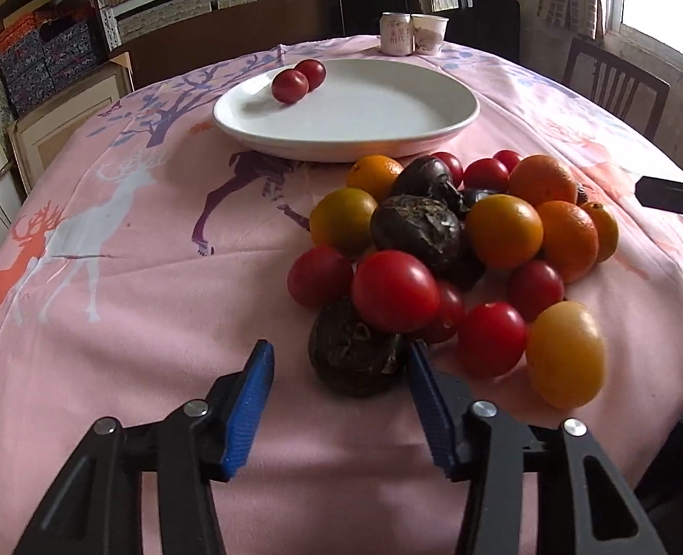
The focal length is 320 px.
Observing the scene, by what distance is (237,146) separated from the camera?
26.9 cm

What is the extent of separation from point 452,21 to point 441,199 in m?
1.482

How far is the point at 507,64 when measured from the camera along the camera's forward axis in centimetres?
44.3

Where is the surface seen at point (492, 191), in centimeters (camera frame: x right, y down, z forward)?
(9.2, -5.2, 17.5)

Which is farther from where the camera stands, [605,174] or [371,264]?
[605,174]

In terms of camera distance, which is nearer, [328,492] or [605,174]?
[328,492]

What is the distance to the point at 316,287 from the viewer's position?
0.140 meters

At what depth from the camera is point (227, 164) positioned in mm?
249

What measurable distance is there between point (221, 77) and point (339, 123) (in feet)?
1.210

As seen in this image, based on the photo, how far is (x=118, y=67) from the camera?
0.787 metres

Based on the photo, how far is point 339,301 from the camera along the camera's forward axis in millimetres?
132

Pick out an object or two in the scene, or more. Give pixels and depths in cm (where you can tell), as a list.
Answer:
- plate [396, 135]
- dark fruit [355, 361]: 11.5 cm

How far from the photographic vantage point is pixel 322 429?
4.40 inches

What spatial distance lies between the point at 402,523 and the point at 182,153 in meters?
0.334

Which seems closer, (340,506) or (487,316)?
(340,506)

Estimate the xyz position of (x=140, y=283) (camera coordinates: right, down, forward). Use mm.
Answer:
(-124, 4, 170)

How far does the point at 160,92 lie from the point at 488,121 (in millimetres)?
570

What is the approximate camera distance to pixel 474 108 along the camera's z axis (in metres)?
0.236
